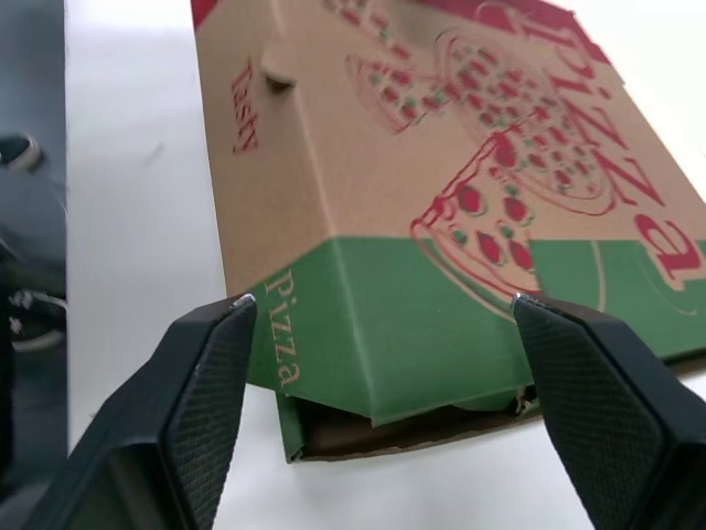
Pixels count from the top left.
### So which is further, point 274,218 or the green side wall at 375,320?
point 274,218

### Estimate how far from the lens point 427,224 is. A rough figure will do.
5in

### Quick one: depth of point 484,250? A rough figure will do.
5in

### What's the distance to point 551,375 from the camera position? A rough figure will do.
3in

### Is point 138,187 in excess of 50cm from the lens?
no

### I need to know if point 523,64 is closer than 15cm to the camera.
no

